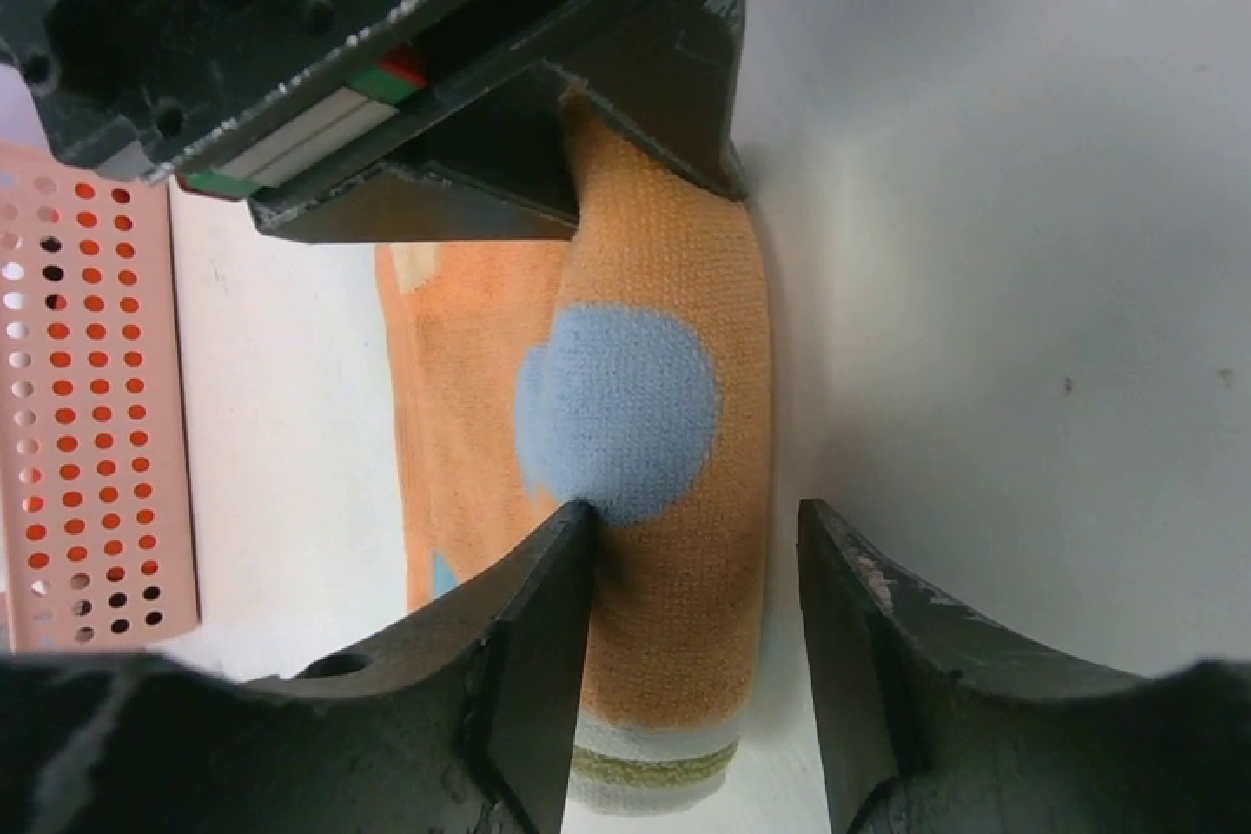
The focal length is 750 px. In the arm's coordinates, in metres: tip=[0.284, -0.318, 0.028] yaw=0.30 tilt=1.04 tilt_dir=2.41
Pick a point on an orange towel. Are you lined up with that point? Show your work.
Orange towel: pixel (582, 346)
Where the gripper would land if it went straight down: (695, 513)
Gap right in the image ≈ -0.009 m
Gap up in the image ≈ 0.033 m
Image right, in the arm's axes = (cos(yaw), sin(yaw)) = (cos(0.30), sin(0.30)) = (0.955, 0.296)
Image up, in the arm's axes = (-sin(yaw), cos(yaw)) = (-0.296, 0.955)
Move = gap right · image right + gap up · image up = -0.009 · (0.955, 0.296) + 0.033 · (-0.296, 0.955) = (-0.018, 0.029) m
Target = tip + move = (0.284, -0.318) + (-0.018, 0.029) = (0.266, -0.289) m
Distance to move = √((-0.018)² + 0.029²) = 0.034 m
Lined up (within 0.02 m)? 0.034 ≥ 0.02, so no
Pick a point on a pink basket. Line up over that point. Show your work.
Pink basket: pixel (66, 230)
Where the gripper would land if it went straight down: (695, 513)
Gap right in the image ≈ -0.410 m
Gap up in the image ≈ 0.108 m
Image right, in the arm's axes = (cos(yaw), sin(yaw)) = (cos(0.30), sin(0.30)) = (0.955, 0.296)
Image up, in the arm's axes = (-sin(yaw), cos(yaw)) = (-0.296, 0.955)
Move = gap right · image right + gap up · image up = -0.410 · (0.955, 0.296) + 0.108 · (-0.296, 0.955) = (-0.424, -0.018) m
Target = tip + move = (0.284, -0.318) + (-0.424, -0.018) = (-0.140, -0.336) m
Distance to move = √((-0.424)² + (-0.018)²) = 0.424 m
Lined up already (within 0.02 m)? 0.424 ≥ 0.02, so no
